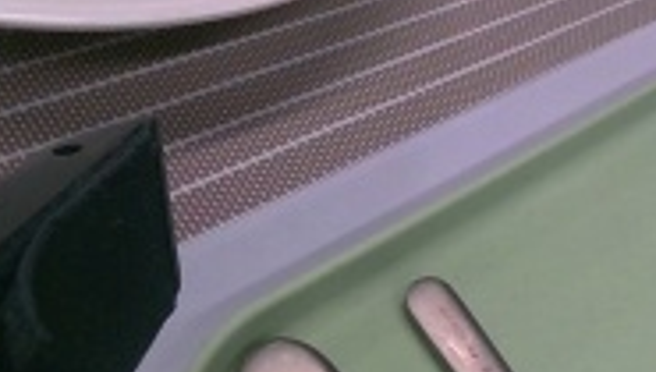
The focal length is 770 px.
### Depth to the point at (x=388, y=320), please. A rough figure will do.
18 cm

### Distance of the point at (x=47, y=100) from the lens? A rough figure will do.
20 cm

### How far off is the point at (x=388, y=320) from the point at (x=491, y=242)? A rough figure will do.
4 cm

### Next: the point at (x=491, y=242) or the point at (x=526, y=19), which is closer to the camera?
the point at (x=491, y=242)

### How far back from the lens is the point at (x=420, y=178)? A rough figure will do.
21 cm

### Range to the point at (x=434, y=108)? A rough figure will do.
22 cm

### depth from camera for the point at (x=189, y=51)
A rough figure will do.
22 cm

### How far is the point at (x=526, y=19) from the point at (x=189, y=51)? A rough figure will do.
11 cm

